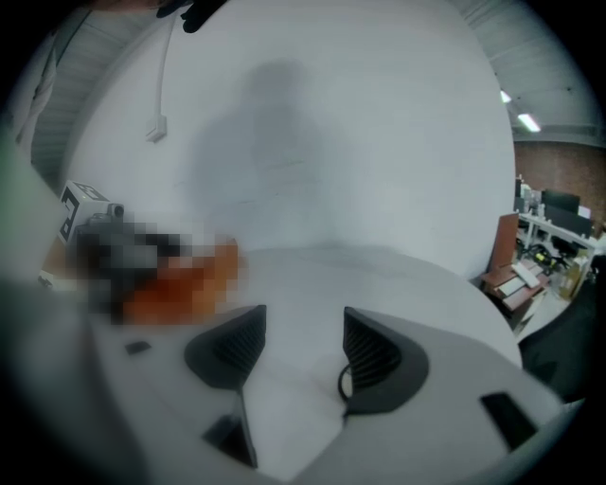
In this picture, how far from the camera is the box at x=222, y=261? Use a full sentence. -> As far as I can tell, the box at x=222, y=261 is 314 mm from the camera.
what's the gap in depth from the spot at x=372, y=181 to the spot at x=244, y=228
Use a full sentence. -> Seen from the camera, the spot at x=244, y=228 lies further off than the spot at x=372, y=181 by about 63 mm.
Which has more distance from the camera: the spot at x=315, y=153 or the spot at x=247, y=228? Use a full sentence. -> Of the spot at x=247, y=228 and the spot at x=315, y=153, the more remote from the camera is the spot at x=247, y=228.
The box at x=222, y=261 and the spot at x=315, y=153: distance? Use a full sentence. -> The 3D distance between the box at x=222, y=261 and the spot at x=315, y=153 comes to 389 mm.
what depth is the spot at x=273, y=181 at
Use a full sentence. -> Looking through the camera, the spot at x=273, y=181 is about 418 mm away.
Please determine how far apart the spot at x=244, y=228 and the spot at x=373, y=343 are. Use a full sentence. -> Between the spot at x=244, y=228 and the spot at x=373, y=343, the distance is 485 mm.
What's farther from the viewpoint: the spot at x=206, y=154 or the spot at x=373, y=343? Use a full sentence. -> Of the two, the spot at x=206, y=154 and the spot at x=373, y=343, the farther is the spot at x=206, y=154.
